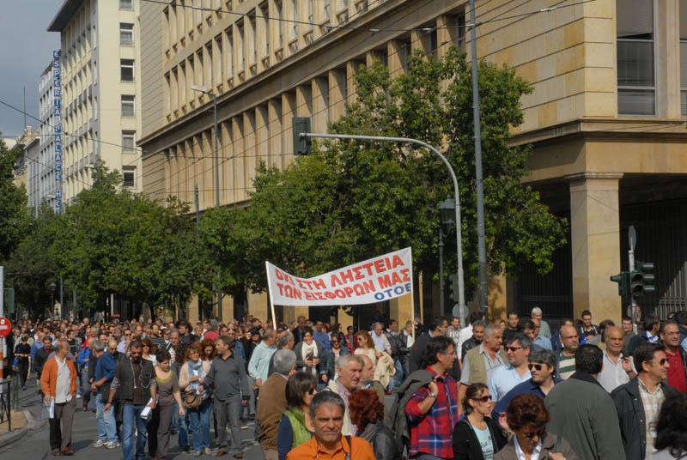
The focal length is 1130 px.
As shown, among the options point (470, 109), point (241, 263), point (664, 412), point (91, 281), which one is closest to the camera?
point (664, 412)

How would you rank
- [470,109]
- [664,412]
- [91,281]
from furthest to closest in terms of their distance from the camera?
1. [91,281]
2. [470,109]
3. [664,412]

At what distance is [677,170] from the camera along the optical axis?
1109 inches

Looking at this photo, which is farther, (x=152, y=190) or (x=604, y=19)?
(x=152, y=190)

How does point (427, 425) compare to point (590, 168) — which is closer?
point (427, 425)

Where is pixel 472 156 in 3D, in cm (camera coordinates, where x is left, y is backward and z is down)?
(-322, -2812, -183)

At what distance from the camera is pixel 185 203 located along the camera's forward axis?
5191 cm

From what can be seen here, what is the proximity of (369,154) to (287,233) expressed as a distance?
9.75 metres

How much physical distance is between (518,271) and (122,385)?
17.7 meters

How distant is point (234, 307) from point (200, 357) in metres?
43.2

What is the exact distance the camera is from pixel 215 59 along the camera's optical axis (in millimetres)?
59875

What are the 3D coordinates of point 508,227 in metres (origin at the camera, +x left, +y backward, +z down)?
(-4.13, -28.17, -0.05)

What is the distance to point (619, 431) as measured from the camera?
7.25 meters

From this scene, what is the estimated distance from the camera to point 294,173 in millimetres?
37906

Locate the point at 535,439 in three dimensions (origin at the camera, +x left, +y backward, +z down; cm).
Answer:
(-103, -608, 113)

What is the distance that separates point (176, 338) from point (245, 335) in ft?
14.4

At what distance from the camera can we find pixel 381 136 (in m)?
28.9

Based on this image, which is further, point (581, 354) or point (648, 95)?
point (648, 95)

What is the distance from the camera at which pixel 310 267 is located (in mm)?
34531

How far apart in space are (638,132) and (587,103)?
1.53 meters

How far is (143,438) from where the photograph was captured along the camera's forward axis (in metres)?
14.8

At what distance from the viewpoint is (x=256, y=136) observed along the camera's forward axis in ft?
176

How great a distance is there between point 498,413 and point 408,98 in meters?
21.0
